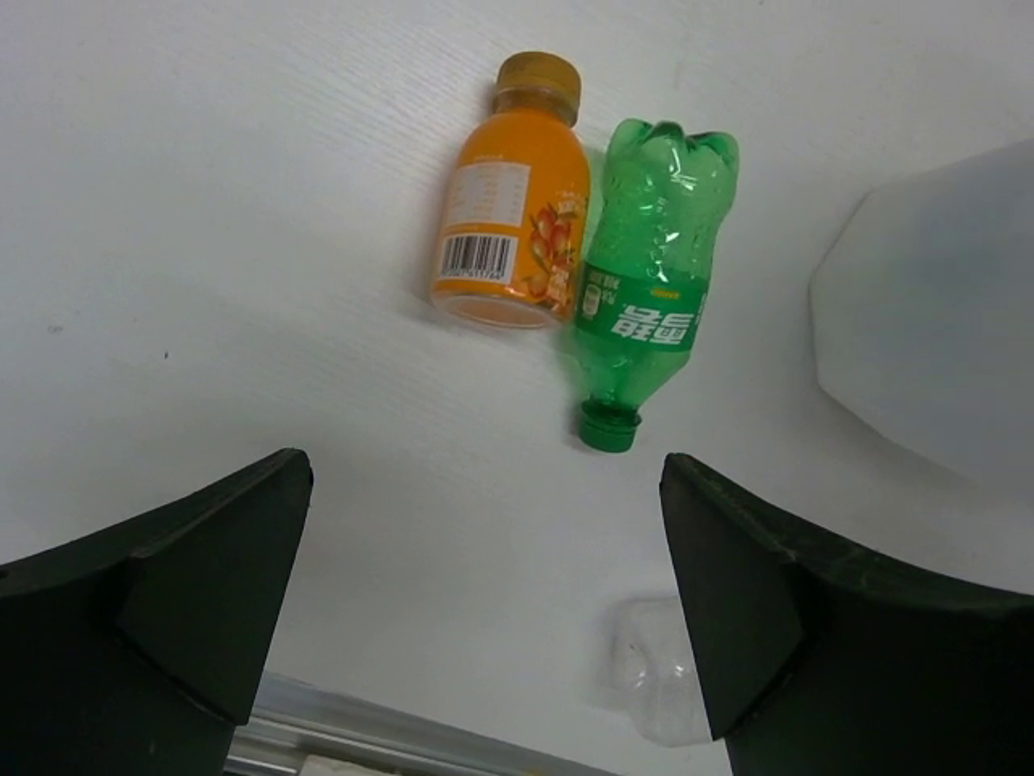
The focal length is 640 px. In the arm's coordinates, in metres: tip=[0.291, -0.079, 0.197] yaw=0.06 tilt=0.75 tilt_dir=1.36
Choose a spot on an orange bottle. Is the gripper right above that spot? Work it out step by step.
Orange bottle: at (508, 254)
Spot straight below the gripper: (408, 369)
Gap right in the picture ≈ 0.034 m
Gap up in the picture ≈ 0.055 m
Picture right, in the arm's axes = (cos(yaw), sin(yaw)) = (cos(0.06), sin(0.06)) = (0.998, 0.060)
Picture up, in the arm's axes = (-sin(yaw), cos(yaw)) = (-0.060, 0.998)
Move = gap right · picture right + gap up · picture up = 0.034 · (0.998, 0.060) + 0.055 · (-0.060, 0.998) = (0.031, 0.057) m
Target = tip + move = (0.291, -0.079) + (0.031, 0.057) = (0.322, -0.022) m
Distance to move = √(0.031² + 0.057²) = 0.065 m
Lined up (within 0.02 m)? 0.065 ≥ 0.02, so no
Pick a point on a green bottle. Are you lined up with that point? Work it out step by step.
Green bottle: at (669, 181)
Spot straight below the gripper: (408, 369)
Gap right in the picture ≈ 0.107 m
Gap up in the picture ≈ 0.087 m
Picture right, in the arm's axes = (cos(yaw), sin(yaw)) = (cos(0.06), sin(0.06)) = (0.998, 0.060)
Picture up, in the arm's axes = (-sin(yaw), cos(yaw)) = (-0.060, 0.998)
Move = gap right · picture right + gap up · picture up = 0.107 · (0.998, 0.060) + 0.087 · (-0.060, 0.998) = (0.102, 0.093) m
Target = tip + move = (0.291, -0.079) + (0.102, 0.093) = (0.393, 0.014) m
Distance to move = √(0.102² + 0.093²) = 0.138 m
Lined up (within 0.02 m)? 0.138 ≥ 0.02, so no
